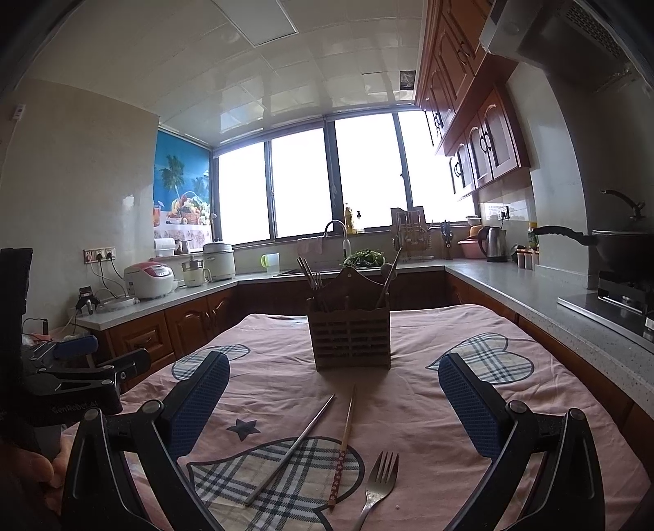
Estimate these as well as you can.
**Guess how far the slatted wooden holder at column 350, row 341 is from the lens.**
Roughly 0.442 m.

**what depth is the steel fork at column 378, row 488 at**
0.178 m or so.

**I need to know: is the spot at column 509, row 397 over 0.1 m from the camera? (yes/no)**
Yes

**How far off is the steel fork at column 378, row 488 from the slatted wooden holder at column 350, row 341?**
My estimate is 0.280 m.

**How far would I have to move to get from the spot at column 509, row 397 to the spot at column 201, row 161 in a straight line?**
Looks like 2.959 m.

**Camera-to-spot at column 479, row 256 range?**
1.575 m, roughly.

